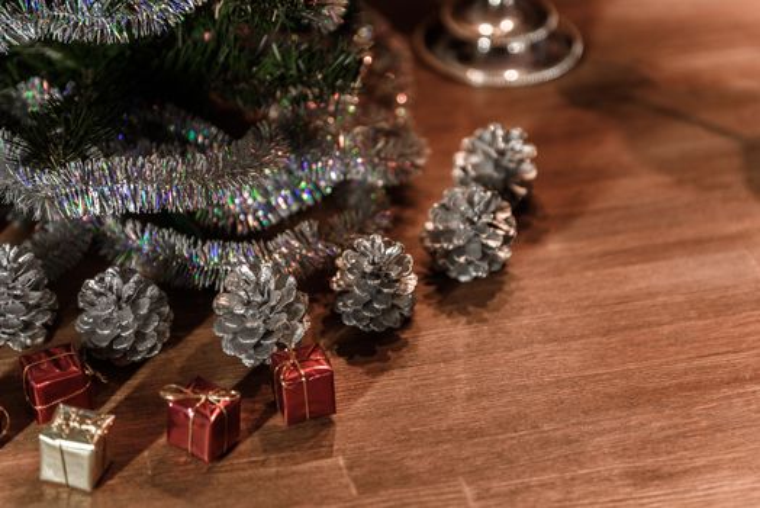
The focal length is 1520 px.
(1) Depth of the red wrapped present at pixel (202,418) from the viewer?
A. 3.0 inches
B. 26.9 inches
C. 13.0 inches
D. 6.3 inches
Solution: B
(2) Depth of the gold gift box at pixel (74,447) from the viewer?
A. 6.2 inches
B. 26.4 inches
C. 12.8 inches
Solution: B
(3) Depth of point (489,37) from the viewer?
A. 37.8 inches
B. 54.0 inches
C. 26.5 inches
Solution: A
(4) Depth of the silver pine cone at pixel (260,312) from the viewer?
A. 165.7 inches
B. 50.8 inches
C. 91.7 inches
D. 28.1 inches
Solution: D
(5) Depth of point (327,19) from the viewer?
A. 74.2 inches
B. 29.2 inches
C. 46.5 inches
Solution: B
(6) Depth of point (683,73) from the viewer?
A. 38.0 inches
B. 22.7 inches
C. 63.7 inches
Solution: A
